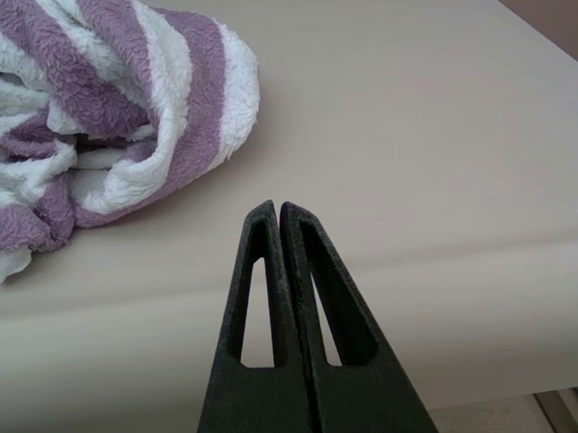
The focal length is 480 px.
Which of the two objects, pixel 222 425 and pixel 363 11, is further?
pixel 363 11

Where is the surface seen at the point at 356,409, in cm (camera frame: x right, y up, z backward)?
(1.0, -2.9, -7.2)

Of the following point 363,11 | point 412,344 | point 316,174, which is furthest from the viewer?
point 363,11

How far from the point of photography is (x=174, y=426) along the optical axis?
19.2 cm

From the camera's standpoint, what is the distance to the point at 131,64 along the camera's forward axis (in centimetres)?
19.3

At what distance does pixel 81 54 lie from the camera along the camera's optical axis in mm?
201

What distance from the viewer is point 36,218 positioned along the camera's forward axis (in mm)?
193

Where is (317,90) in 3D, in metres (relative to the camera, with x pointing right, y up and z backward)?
(0.016, 0.075, -0.293)

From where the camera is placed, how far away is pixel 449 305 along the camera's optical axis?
0.194 metres

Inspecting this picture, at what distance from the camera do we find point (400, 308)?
0.191 meters

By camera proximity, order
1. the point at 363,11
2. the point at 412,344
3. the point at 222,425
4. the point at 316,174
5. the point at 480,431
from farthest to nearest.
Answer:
the point at 480,431 → the point at 363,11 → the point at 316,174 → the point at 412,344 → the point at 222,425

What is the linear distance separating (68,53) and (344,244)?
0.145m

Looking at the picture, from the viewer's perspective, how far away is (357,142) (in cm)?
26.0

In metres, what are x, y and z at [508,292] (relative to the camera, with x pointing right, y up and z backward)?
(0.087, -0.031, -0.198)

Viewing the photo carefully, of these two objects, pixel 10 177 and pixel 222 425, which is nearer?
pixel 222 425

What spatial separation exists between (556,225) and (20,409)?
236 millimetres

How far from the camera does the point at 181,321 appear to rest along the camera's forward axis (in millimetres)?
183

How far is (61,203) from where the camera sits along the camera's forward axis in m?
0.207

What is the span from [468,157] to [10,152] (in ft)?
0.719

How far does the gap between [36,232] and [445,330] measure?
170 millimetres

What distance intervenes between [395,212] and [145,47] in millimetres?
131

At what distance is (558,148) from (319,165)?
0.121m

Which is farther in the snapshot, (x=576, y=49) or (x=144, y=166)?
(x=576, y=49)
